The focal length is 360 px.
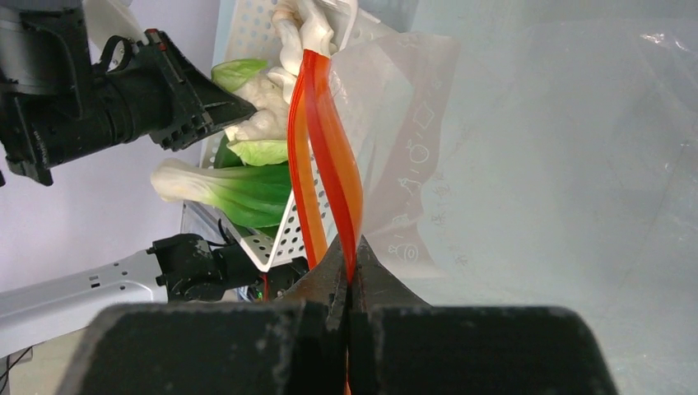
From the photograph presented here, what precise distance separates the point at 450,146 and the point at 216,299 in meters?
0.361

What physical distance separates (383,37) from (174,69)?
191 millimetres

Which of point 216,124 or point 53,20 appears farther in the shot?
point 216,124

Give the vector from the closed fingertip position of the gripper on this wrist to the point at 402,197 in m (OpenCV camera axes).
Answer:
(0.051, -0.019, 0.209)

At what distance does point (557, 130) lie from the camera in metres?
0.257

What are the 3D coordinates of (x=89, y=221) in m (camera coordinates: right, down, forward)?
(-0.487, 0.042, 0.650)

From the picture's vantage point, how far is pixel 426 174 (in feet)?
1.119

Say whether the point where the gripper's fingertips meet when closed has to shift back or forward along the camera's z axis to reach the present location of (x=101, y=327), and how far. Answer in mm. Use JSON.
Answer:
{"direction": "back", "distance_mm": 113}

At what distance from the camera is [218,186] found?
424 mm

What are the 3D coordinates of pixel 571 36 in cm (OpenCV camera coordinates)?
(15.6, -11.5, 24.9)

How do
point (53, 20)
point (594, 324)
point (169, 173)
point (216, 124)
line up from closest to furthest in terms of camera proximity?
1. point (53, 20)
2. point (594, 324)
3. point (216, 124)
4. point (169, 173)

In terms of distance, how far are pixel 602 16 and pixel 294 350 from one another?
301mm

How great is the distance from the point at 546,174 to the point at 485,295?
0.111m

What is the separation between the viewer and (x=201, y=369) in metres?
0.031

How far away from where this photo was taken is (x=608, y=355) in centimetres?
24.0

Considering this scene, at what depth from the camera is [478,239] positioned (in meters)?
0.303

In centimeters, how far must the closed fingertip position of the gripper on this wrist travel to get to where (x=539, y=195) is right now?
18.7

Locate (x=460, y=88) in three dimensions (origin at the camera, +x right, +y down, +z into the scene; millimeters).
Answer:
(95, -97, 310)

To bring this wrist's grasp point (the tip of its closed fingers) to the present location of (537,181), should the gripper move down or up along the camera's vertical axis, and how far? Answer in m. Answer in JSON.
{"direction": "up", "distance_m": 0.030}

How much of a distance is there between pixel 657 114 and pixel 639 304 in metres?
0.121

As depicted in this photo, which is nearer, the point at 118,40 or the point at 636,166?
the point at 636,166

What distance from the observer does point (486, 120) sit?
294 mm

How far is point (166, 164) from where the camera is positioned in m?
0.450

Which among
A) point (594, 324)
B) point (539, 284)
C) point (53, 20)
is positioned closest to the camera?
point (53, 20)

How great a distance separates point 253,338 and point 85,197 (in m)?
0.759

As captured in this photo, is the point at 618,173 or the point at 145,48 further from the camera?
the point at 145,48

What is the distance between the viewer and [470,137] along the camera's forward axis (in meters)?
0.305
